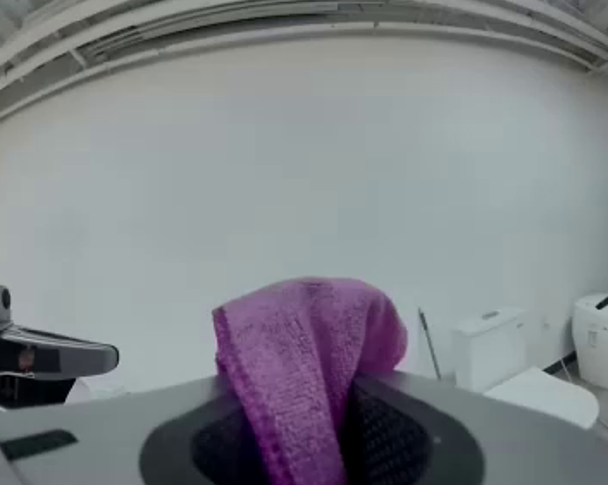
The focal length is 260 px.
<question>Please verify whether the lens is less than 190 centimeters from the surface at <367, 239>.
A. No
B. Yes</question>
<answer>B.</answer>
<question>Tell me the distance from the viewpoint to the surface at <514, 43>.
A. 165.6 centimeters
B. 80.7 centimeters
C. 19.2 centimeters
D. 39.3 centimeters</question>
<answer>A.</answer>
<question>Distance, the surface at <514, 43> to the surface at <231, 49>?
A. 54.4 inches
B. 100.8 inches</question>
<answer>B.</answer>
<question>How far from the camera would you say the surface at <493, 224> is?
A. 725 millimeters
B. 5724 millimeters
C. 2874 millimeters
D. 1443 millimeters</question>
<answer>D.</answer>
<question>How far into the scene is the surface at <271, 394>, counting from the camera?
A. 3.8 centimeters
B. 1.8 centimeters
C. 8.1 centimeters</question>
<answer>C.</answer>
